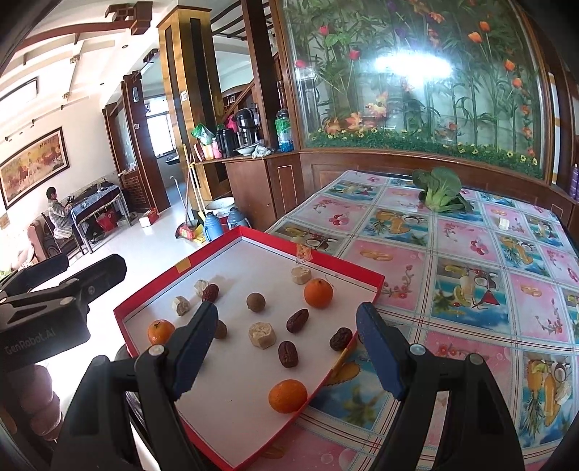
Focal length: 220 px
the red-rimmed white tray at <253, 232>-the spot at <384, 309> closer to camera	the spot at <384, 309>
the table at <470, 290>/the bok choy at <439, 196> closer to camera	the table
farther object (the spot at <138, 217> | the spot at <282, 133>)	the spot at <138, 217>
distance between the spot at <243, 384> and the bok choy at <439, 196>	19.4in
